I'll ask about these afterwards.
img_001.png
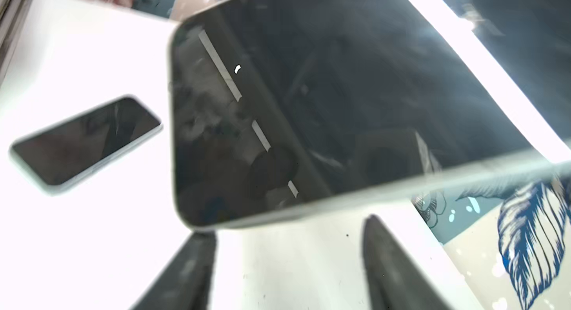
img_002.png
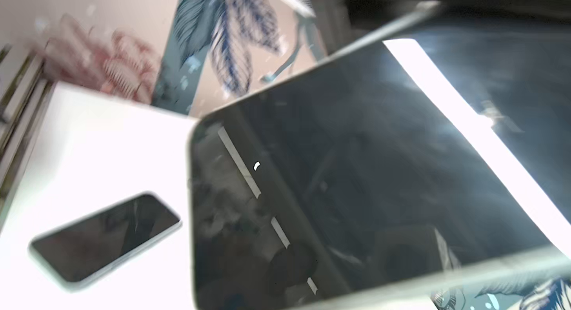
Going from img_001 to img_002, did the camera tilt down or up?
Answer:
up
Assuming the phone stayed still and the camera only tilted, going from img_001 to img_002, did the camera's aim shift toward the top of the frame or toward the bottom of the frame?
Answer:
toward the top of the frame
